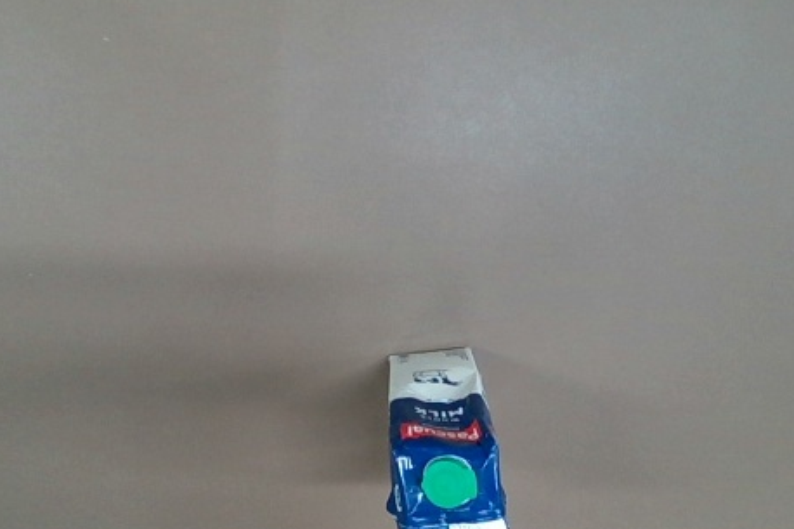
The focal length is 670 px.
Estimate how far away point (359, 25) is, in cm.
56.1
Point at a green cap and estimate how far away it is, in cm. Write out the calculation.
Location: (448, 483)
Endpoints: (422, 481), (475, 481)
Size in pixels = 475 - 422 = 53 px
True size: about 3.4 cm
Depth = focal length * true size / size in pixels = 670 * 3.4 / 53 = 43.0 cm
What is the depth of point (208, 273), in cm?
60.8
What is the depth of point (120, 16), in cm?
56.8
